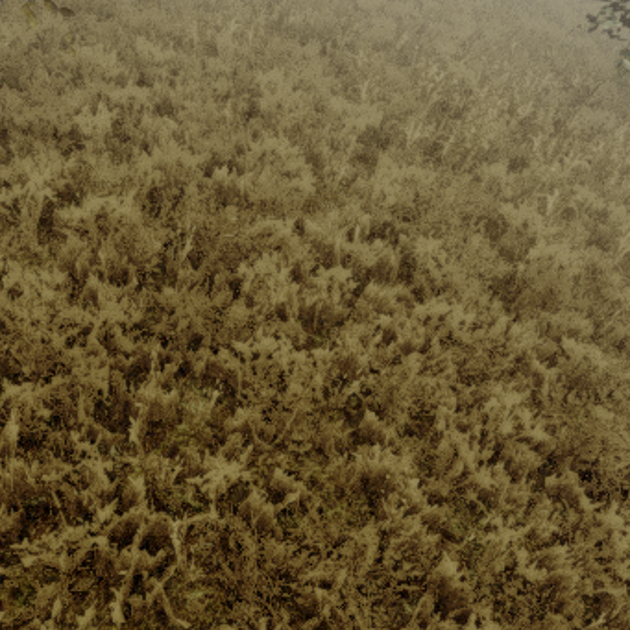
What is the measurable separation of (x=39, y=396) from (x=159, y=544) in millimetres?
1189

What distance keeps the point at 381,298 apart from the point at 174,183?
242 cm

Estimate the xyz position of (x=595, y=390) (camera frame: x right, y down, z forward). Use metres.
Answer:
(2.43, 0.65, 5.47)

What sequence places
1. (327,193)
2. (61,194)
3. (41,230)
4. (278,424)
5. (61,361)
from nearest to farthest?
(61,361), (278,424), (41,230), (61,194), (327,193)

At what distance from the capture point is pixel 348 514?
3750mm

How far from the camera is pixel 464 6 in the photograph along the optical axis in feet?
42.4

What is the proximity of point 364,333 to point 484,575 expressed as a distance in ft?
6.58

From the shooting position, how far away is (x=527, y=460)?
181 inches

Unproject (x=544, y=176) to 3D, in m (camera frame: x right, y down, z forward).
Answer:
(2.82, -1.75, 7.59)

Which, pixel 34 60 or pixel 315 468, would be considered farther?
pixel 34 60

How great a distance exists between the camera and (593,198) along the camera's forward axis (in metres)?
7.64

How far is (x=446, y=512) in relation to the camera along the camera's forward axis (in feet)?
14.3

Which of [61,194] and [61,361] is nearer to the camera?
[61,361]

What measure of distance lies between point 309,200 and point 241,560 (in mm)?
4395

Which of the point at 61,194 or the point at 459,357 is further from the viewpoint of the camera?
the point at 61,194

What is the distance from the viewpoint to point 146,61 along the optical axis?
759 centimetres

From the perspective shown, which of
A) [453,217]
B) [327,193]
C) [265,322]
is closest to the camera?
[265,322]

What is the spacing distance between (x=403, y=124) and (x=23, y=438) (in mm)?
5938

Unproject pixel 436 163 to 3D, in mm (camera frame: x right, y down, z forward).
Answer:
(1509, -1931, 7549)

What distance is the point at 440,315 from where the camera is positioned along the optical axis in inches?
222

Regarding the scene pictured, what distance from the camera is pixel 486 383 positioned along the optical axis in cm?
542

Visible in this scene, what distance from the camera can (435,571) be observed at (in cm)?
382

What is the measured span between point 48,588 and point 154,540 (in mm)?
848
